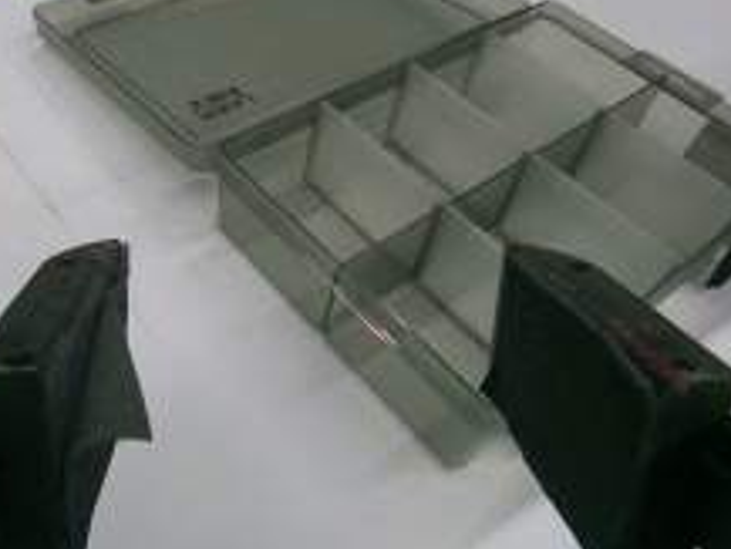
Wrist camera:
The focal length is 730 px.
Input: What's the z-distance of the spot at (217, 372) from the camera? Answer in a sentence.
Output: The distance from the camera to the spot at (217, 372) is 239 millimeters.
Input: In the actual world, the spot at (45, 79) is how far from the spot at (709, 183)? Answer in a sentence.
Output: In the real scene, the spot at (45, 79) and the spot at (709, 183) are separated by 274 millimeters, point to point.
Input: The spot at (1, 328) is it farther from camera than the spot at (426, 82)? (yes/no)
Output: No
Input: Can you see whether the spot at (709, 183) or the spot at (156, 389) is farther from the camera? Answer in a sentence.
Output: Of the spot at (709, 183) and the spot at (156, 389), the more distant from the viewpoint is the spot at (709, 183).
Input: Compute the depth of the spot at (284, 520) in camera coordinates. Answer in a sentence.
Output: From the lens, the spot at (284, 520) is about 215 millimeters away.
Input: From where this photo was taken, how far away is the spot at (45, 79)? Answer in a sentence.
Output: Measured from the camera, the spot at (45, 79) is 311 millimeters away.
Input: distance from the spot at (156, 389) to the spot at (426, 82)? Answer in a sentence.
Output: Measured point to point, the spot at (156, 389) and the spot at (426, 82) are 163 millimeters apart.
